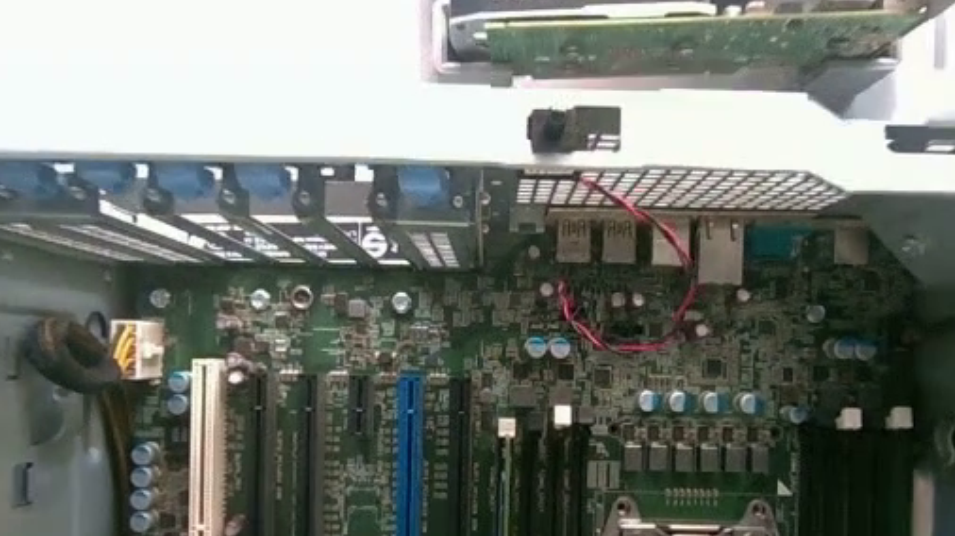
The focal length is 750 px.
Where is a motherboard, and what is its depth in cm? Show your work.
Location: (401, 482)
Endpoints: (132, 514), (800, 461)
Size in pixels = sqrt((800 - 132)^2 + (514 - 461)^2) = 670 px
True size: about 27.8 cm
Distance from the camera = focal length * true size / size in pixels = 750 * 27.8 / 670 = 31.1 cm
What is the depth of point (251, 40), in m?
0.316
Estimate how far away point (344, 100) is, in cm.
16.0
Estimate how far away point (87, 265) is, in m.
0.287
